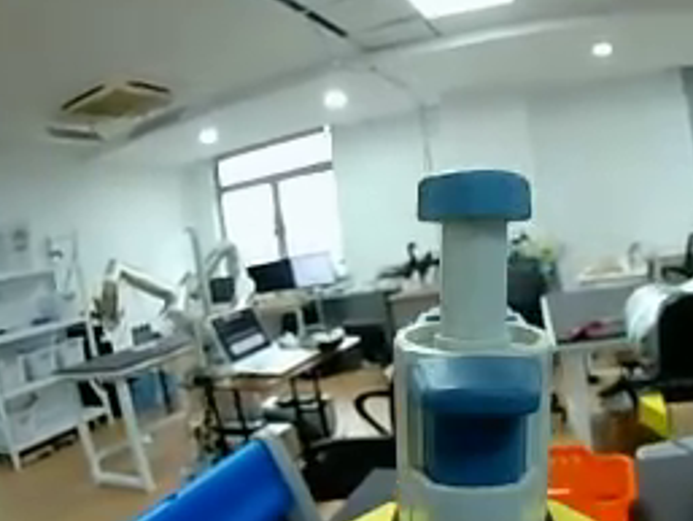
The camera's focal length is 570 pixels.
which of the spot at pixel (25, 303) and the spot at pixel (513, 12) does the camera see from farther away My answer is the spot at pixel (25, 303).
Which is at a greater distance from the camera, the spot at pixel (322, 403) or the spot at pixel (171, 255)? Probably the spot at pixel (171, 255).
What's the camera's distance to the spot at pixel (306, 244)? 20.1 feet or so.
